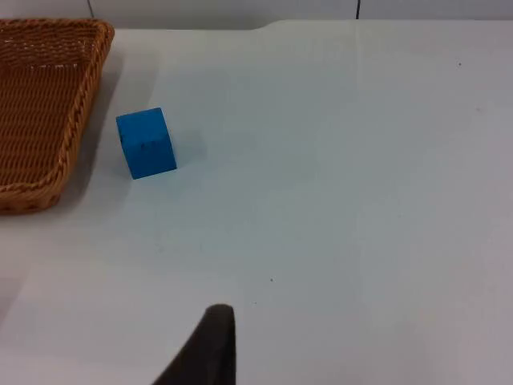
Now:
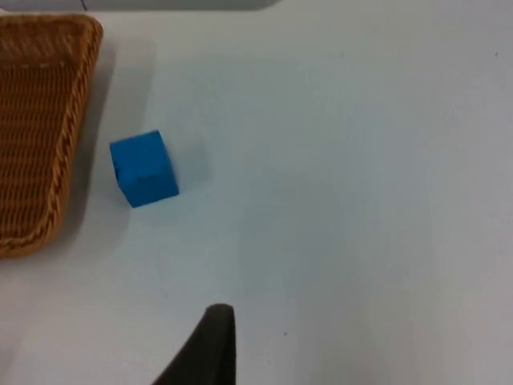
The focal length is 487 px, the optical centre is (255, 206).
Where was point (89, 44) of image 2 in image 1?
[102, 41]
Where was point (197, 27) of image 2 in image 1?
[198, 43]
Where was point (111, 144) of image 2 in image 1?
[118, 118]
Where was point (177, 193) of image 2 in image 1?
[175, 168]
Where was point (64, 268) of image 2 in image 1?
[66, 226]
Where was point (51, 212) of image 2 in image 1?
[61, 165]
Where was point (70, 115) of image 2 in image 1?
[82, 93]
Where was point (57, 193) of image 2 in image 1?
[67, 150]
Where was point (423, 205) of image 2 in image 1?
[400, 179]
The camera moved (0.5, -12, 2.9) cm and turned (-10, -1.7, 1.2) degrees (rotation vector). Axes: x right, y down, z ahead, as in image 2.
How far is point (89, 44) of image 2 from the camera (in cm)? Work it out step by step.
Same point in image 1: (102, 41)
Lens distortion: small
With the camera's turn undone = (102, 41) rotated by (10, 1.7, -1.2) degrees = (102, -55)
Disparity in y = -55 - 44 = -99 px
Pixels from centre = -55 - 206 = -261 px
Depth = (focal length * move down - pixels from centre * move ahead) / disparity = (487 * (-12) - (-261) * 2.9) / (-99) = (-5844 - (-756.9)) / (-99) = -5087.1 / (-99) = 51.4 cm
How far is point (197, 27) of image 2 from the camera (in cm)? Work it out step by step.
Same point in image 1: (198, 43)
Lens distortion: small
With the camera's turn undone = (198, 43) rotated by (10, 1.7, -1.2) degrees = (204, -57)
Disparity in y = -57 - 27 = -84 px
Pixels from centre = -57 - 206 = -263 px
Depth = (focal length * move down - pixels from centre * move ahead) / disparity = (487 * (-12) - (-263) * 2.9) / (-84) = (-5844 - (-762.7)) / (-84) = -5081.3 / (-84) = 60.5 cm
